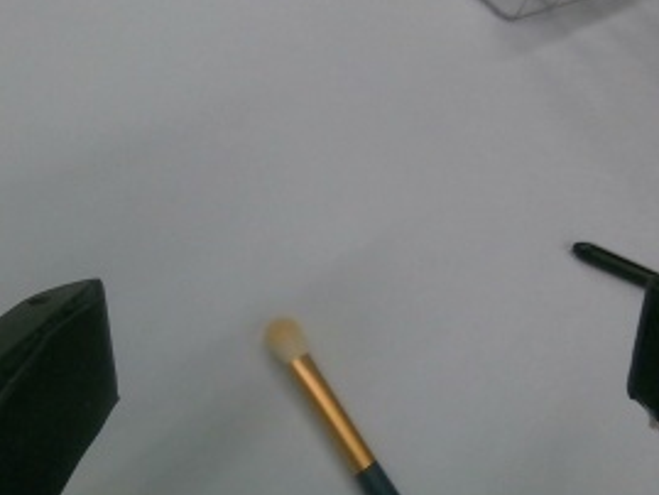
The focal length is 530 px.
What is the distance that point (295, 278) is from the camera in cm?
17.5

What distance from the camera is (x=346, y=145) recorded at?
0.214 m

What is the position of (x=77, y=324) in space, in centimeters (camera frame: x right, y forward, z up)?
(-3.5, 7.2, -1.1)

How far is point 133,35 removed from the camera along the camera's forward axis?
219 mm

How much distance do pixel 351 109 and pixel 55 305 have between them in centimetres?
17.6

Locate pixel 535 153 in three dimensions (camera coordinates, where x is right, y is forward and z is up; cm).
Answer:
(9.3, 24.2, 4.2)

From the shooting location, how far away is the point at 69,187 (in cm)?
17.2

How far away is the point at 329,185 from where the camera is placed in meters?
0.201

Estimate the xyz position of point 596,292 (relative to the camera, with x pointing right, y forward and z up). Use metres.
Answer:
(0.102, 0.204, -0.017)

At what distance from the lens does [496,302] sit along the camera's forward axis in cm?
19.0

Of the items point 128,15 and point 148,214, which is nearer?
point 148,214

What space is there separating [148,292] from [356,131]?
0.358 ft

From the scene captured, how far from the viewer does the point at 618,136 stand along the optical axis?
0.266 metres

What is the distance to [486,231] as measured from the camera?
0.208 m

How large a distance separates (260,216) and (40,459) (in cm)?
12.7

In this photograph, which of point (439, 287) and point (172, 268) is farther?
point (439, 287)

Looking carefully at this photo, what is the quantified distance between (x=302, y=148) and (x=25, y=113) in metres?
0.099

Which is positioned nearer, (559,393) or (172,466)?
(172,466)

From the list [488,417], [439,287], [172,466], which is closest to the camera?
[172,466]

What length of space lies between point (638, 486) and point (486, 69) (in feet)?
0.637

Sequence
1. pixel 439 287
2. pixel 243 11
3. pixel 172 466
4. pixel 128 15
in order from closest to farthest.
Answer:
pixel 172 466
pixel 439 287
pixel 128 15
pixel 243 11

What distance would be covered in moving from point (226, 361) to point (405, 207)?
91 millimetres

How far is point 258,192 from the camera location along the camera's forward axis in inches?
7.50
